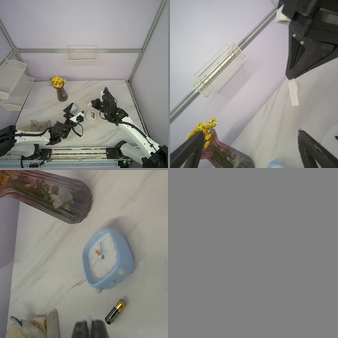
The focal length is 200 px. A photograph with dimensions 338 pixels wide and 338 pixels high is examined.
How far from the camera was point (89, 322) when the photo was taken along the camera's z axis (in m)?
0.434

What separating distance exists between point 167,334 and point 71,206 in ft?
0.928

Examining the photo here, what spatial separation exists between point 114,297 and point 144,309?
6.4 centimetres

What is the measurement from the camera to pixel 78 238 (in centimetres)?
49.0

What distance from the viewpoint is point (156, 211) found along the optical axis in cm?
33.6

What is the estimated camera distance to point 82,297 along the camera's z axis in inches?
17.96

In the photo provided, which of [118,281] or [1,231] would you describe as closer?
[118,281]

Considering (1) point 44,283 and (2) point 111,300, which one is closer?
(2) point 111,300

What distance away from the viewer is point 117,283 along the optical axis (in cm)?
38.7

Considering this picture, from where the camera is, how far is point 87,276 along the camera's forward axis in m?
0.384

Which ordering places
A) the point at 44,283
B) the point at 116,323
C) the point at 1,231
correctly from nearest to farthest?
the point at 116,323 → the point at 44,283 → the point at 1,231

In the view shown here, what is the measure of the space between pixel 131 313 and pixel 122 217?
0.163 m

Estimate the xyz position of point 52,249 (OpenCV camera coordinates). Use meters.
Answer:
(-0.088, -0.015, 0.570)

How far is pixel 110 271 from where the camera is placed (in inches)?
13.32

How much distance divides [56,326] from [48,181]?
0.317 m

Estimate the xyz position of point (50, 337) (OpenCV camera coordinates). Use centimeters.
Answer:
(-7.7, 17.8, 50.8)

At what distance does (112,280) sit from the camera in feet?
1.150

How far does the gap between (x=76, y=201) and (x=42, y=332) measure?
0.314 m

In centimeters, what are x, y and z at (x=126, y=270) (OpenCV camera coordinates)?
(7.0, 2.3, 33.6)

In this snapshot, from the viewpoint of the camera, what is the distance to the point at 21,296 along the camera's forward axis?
678 millimetres

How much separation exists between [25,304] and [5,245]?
9.81 inches

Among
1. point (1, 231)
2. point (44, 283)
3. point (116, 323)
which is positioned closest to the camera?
point (116, 323)
